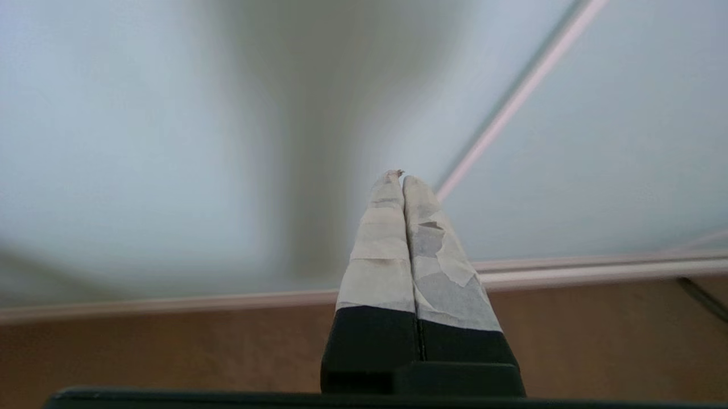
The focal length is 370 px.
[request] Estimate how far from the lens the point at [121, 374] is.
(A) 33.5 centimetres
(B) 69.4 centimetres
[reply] (B) 69.4 centimetres
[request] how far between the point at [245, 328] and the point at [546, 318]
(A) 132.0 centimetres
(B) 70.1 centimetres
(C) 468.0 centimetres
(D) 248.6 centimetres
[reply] (B) 70.1 centimetres
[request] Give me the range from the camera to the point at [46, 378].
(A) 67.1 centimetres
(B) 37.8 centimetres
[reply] (A) 67.1 centimetres
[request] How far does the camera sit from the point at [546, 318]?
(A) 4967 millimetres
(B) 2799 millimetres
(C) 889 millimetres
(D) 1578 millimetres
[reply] (C) 889 millimetres
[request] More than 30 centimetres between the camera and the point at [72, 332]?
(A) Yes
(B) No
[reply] (A) Yes
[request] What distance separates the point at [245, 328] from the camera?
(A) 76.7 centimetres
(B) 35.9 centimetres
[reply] (A) 76.7 centimetres
